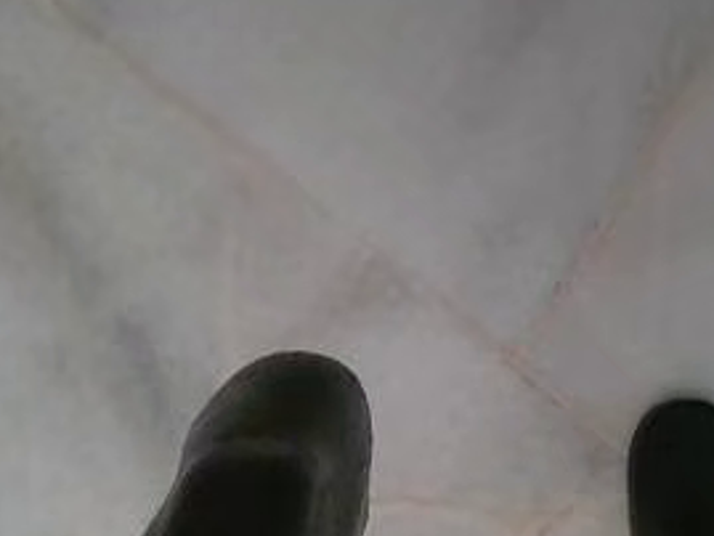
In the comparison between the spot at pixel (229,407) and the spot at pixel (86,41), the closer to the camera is the spot at pixel (229,407).
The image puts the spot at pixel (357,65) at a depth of 68.2 cm.
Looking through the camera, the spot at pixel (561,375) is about 65.3 cm away.
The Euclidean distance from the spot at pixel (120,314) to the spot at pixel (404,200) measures 19.3 cm.
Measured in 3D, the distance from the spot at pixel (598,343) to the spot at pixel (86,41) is 37.3 cm.
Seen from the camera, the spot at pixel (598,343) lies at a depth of 65.0 cm.
